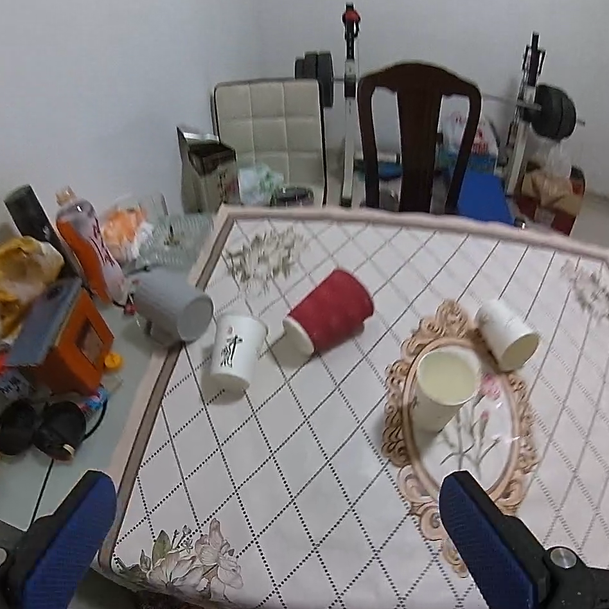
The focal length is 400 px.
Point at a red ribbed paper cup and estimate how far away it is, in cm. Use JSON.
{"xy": [335, 312], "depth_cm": 53.9}
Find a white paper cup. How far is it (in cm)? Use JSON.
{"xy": [505, 332], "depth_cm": 49.3}
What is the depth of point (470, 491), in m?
0.10
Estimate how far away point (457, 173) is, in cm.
123.9
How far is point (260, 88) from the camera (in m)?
1.23
